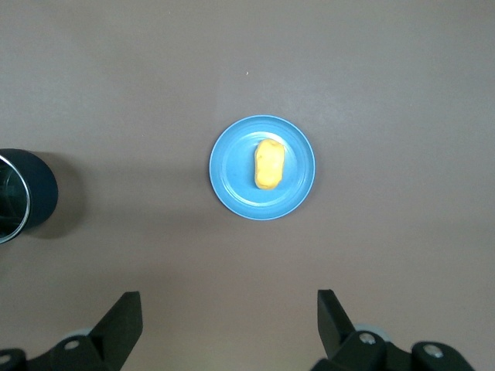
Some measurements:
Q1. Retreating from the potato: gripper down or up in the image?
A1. down

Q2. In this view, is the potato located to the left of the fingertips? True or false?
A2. false

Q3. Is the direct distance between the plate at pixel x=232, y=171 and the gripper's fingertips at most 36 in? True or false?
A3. true

